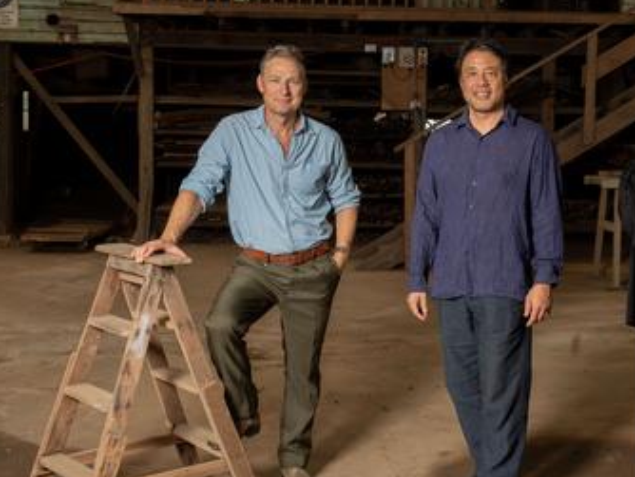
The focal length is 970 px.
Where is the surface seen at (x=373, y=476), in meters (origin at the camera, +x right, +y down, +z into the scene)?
(0.24, 1.00, 4.15)

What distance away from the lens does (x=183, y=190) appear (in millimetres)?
3780

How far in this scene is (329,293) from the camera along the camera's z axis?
152 inches

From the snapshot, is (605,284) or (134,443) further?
(605,284)

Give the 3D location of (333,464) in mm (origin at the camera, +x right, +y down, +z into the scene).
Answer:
(74, 986, 4293)

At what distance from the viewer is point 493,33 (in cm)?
1132

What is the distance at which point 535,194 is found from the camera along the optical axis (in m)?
3.45

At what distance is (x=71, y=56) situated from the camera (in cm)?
1290

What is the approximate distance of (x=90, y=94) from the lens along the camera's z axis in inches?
570

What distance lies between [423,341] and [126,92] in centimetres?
790

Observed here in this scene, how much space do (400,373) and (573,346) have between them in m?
1.38

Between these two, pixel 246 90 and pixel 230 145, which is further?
pixel 246 90

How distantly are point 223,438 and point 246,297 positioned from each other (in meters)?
0.57

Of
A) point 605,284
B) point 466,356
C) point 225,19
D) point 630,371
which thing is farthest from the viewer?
point 225,19

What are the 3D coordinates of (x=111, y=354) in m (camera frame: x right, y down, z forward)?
(-1.30, 0.73, 6.31)

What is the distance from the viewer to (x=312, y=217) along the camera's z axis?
3.85 metres

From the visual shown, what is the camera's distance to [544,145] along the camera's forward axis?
3.46 metres

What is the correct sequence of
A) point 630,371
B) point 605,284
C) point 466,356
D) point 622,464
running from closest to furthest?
point 466,356, point 622,464, point 630,371, point 605,284

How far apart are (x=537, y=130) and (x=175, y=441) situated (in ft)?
5.99

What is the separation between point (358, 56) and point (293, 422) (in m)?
8.83

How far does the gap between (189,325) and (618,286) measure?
245 inches

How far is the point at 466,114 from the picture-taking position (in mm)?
3608

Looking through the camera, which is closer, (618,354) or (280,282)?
(280,282)
